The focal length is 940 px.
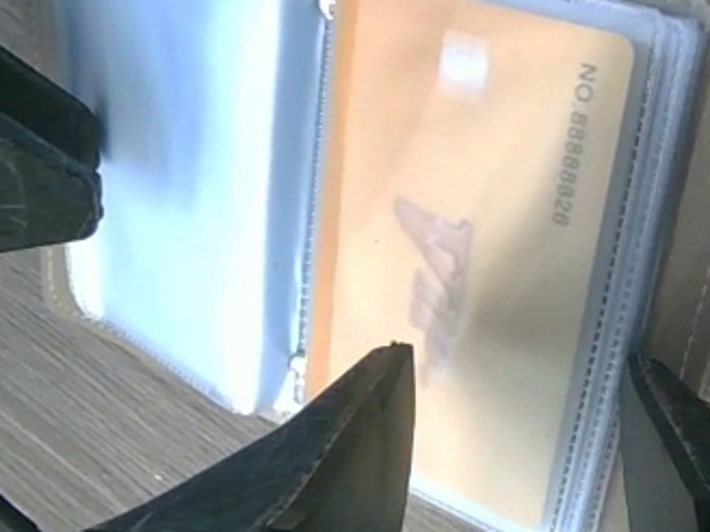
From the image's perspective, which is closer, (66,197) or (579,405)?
(579,405)

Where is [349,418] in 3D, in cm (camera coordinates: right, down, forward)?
(0.0, 1.8, 11.3)

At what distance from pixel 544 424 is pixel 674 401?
4.6cm

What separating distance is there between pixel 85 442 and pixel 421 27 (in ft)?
0.508

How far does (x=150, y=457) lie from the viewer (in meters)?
0.241

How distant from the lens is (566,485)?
0.161 meters

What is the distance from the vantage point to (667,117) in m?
0.130

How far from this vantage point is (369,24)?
0.158 m

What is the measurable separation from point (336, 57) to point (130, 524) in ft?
0.321

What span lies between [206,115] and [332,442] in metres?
0.095

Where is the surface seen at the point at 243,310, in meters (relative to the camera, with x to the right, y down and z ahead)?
(-0.021, 0.009, 0.193)

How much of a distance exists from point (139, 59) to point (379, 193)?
0.059 m

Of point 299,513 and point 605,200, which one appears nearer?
point 299,513

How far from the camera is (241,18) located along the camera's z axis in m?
0.171

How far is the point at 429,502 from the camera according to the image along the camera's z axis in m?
0.190

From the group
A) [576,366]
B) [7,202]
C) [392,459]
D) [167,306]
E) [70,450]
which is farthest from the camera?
[70,450]

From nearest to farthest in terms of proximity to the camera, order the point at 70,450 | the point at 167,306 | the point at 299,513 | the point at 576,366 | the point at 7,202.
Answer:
the point at 299,513 < the point at 576,366 < the point at 7,202 < the point at 167,306 < the point at 70,450

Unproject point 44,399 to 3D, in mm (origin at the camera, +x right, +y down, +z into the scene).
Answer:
(-79, 35, 261)

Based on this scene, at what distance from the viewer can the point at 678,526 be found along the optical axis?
86mm

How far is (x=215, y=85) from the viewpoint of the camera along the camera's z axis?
180 mm

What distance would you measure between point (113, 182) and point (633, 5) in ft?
0.390

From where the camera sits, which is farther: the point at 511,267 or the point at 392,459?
the point at 511,267

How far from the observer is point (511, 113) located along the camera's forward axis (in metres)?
0.146
